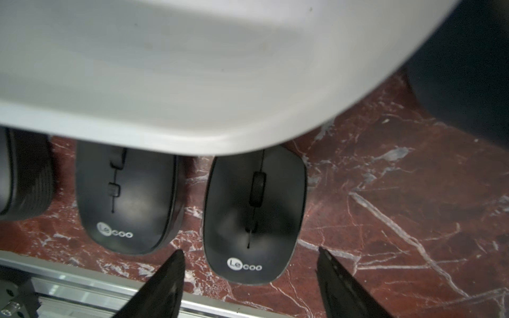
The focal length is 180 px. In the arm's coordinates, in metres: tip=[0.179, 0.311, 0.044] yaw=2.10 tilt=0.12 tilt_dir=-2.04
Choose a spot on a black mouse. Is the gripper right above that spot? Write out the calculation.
Black mouse: at (255, 200)
Where the gripper would land: (252, 249)
Gap right in the image ≈ 0.001 m
Gap up in the image ≈ 0.028 m
Image right, in the arm's axes = (cos(yaw), sin(yaw)) = (cos(2.10), sin(2.10)) = (-0.505, 0.863)
Image up, in the arm's axes = (-sin(yaw), cos(yaw)) = (-0.863, -0.505)
Move = gap right × image right + gap up × image up = 0.001 × (-0.505, 0.863) + 0.028 × (-0.863, -0.505) = (-0.025, -0.013) m
Goal = tip + move = (0.179, 0.311) + (-0.025, -0.013) = (0.154, 0.298) m
Length of the move = √((-0.025)² + (-0.013)²) = 0.028 m
Lined up (within 0.02 m)? 0.028 ≥ 0.02, so no
